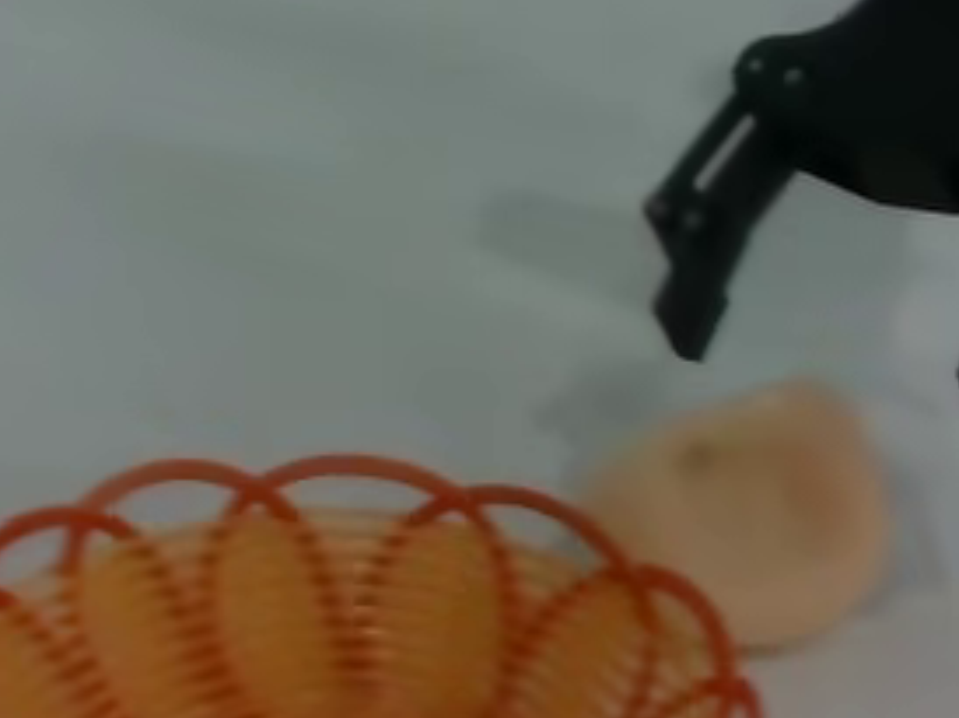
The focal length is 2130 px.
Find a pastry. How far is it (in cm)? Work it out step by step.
Position in the image: (754, 506)
Edge pixels: (675, 416), (863, 605)
Apparent span = sqrt((863 - 675)^2 + (605 - 416)^2) = 267 px
Physical span: about 5.4 cm
Distance from the camera = focal length * physical span / apparent span = 2130 * 5.4 / 267 = 43.1 cm
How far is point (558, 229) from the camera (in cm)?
62.6
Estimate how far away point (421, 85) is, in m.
0.717
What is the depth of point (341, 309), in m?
0.564
